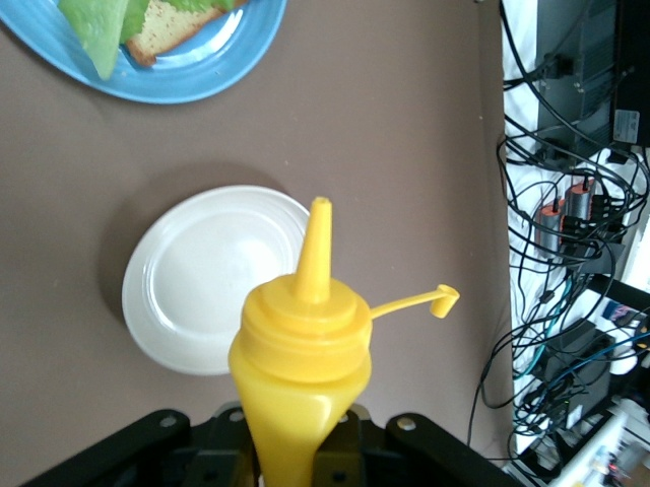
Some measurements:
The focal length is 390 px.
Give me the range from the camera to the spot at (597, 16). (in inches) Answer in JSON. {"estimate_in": 17.6}
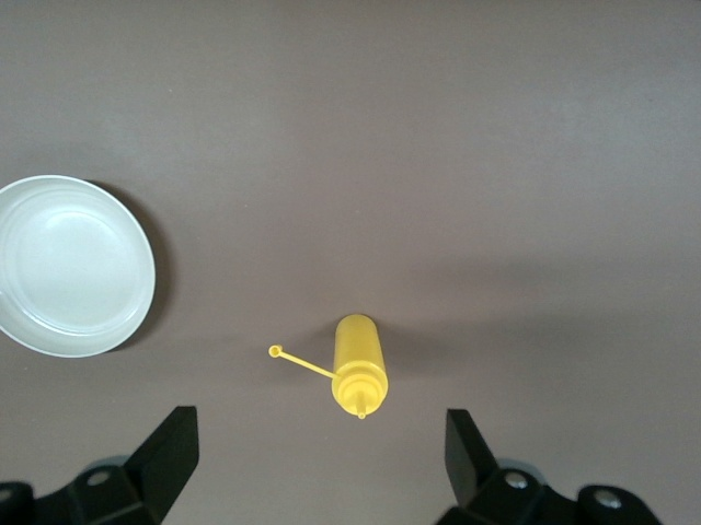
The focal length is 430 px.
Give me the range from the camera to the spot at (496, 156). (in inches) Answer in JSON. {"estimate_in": 18.1}
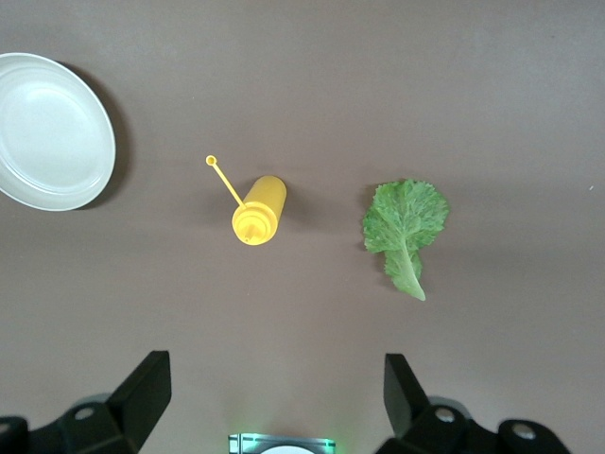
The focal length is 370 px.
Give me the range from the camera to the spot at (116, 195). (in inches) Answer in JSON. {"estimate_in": 20.5}
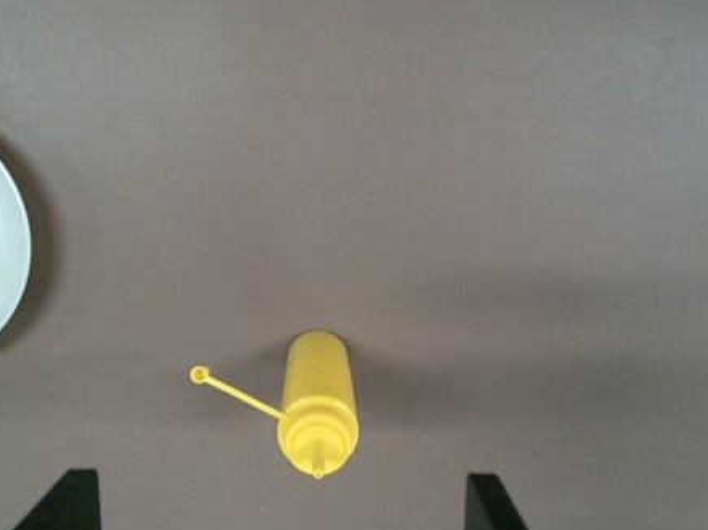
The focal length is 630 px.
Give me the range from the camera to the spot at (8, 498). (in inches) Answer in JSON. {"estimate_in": 20.0}
